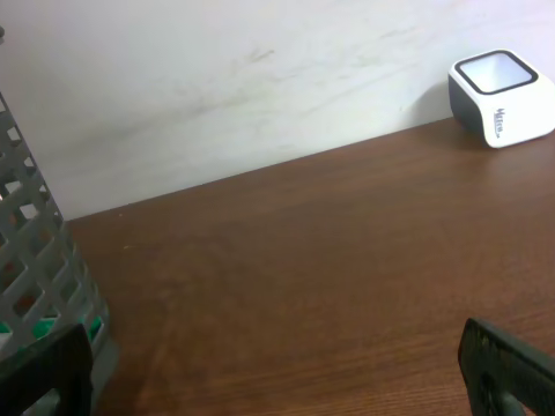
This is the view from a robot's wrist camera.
the grey basket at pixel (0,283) L-R distance from jaws (cm; positive means right) = -18.2
the grey basket distance along gripper axis (cm) = 12.7
